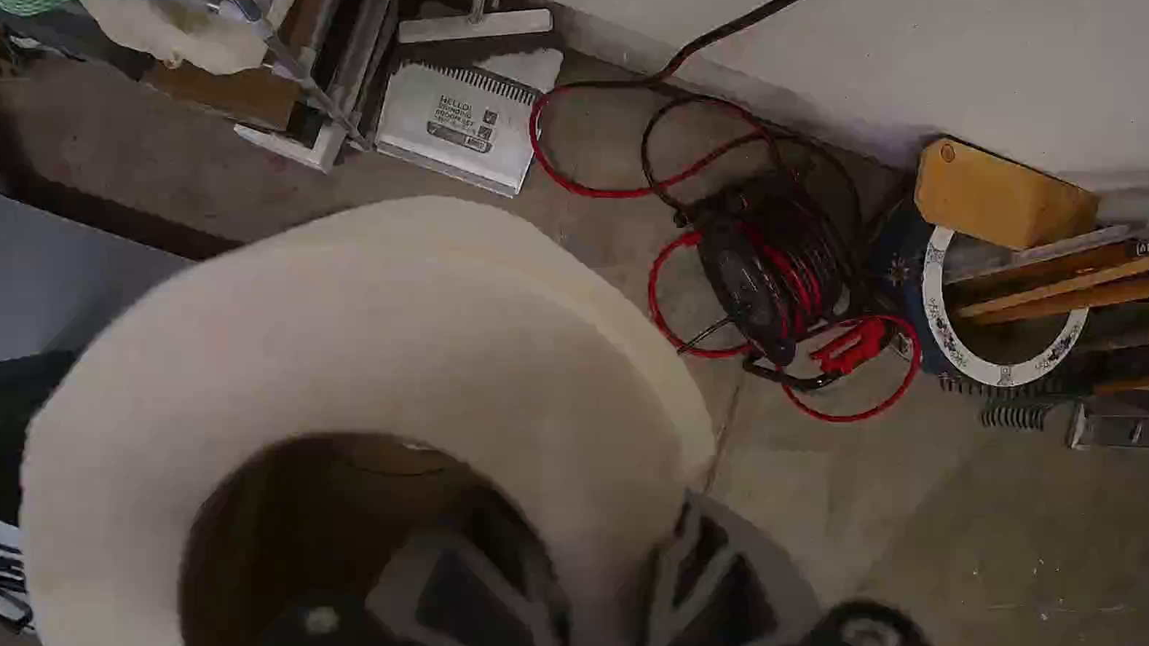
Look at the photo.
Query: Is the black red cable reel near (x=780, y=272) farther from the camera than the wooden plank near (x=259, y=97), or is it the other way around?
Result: Out of the black red cable reel near (x=780, y=272) and the wooden plank near (x=259, y=97), the one further from the camera is the black red cable reel.
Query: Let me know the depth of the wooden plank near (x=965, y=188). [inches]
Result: The wooden plank near (x=965, y=188) appears at a camera distance of 43.3 inches.
